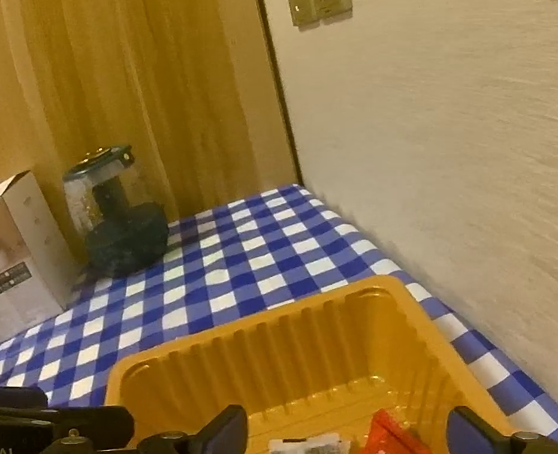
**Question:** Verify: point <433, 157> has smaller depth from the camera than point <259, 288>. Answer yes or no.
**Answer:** yes

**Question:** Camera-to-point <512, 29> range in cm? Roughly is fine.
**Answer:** 19

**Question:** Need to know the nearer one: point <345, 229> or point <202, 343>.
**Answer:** point <202, 343>

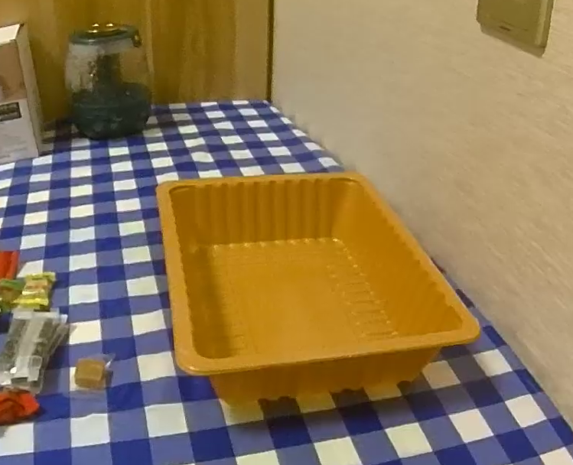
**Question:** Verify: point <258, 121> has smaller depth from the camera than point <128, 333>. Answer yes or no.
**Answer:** no

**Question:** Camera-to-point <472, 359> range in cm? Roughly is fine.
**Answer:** 46

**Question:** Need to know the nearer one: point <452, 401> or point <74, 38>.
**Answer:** point <452, 401>

